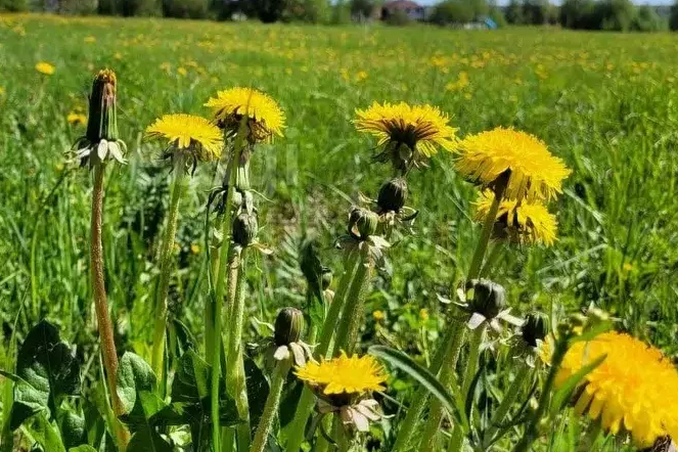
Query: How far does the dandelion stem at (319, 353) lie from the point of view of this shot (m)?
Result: 0.346 m.
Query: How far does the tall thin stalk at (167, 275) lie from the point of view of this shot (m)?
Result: 0.389 m.
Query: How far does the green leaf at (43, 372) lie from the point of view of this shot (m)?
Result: 0.353 m.
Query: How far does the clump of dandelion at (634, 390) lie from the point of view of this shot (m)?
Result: 0.258 m.
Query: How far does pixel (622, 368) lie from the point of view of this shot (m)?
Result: 0.259 m.
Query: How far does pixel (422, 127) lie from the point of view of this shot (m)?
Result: 0.359 m.
